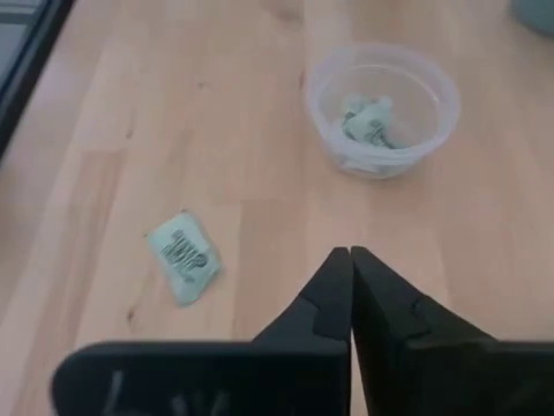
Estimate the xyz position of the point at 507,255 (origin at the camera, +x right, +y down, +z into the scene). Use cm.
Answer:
(16.3, 3.4, 25.1)

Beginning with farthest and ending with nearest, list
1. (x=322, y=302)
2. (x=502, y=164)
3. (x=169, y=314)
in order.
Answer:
(x=502, y=164), (x=169, y=314), (x=322, y=302)

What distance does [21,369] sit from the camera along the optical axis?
0.233 metres

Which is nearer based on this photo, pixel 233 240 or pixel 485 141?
pixel 233 240

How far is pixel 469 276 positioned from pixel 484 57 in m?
0.229

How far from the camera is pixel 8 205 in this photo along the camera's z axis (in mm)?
287

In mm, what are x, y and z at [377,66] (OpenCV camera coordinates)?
(79, -110, 286)

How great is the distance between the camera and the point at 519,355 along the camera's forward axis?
0.105 feet

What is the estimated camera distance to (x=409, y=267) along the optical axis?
0.250 meters

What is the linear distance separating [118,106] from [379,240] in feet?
0.793

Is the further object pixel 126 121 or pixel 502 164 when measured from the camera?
pixel 126 121

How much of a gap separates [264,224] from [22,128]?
21.6cm

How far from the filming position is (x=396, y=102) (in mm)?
304

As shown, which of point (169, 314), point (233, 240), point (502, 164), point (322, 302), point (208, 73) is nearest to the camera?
point (322, 302)

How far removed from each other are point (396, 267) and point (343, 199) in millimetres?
63

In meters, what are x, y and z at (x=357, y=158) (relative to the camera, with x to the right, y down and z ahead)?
(0.054, -0.033, 0.248)

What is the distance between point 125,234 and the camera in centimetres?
27.2

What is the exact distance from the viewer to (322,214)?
27.2cm

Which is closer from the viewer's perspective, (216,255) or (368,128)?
(216,255)

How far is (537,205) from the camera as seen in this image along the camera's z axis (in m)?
0.268

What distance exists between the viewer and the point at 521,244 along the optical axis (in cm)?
25.4

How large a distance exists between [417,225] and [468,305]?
64 millimetres

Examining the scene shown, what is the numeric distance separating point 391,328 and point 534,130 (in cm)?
32.4
